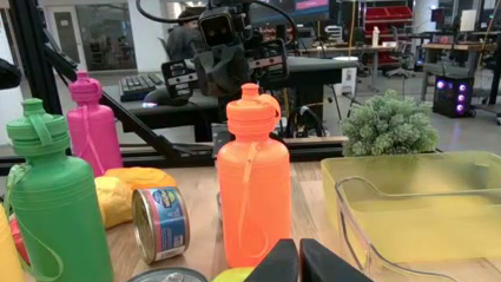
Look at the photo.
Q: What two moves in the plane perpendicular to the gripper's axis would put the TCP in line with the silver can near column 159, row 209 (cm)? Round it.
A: 12 centimeters left and 11 centimeters down.
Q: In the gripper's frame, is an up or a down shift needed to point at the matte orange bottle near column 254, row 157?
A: Down.
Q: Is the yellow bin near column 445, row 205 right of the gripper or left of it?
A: Right.
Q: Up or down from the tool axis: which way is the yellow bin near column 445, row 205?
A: Down.
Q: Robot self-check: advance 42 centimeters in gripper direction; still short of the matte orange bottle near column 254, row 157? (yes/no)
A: No.
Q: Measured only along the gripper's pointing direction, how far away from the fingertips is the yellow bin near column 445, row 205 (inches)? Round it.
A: 11 inches.
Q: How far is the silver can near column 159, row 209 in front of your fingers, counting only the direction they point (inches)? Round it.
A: 11 inches.
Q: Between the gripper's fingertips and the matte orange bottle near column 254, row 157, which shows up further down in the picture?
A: The gripper's fingertips.
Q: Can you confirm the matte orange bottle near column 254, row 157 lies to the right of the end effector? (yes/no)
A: No.
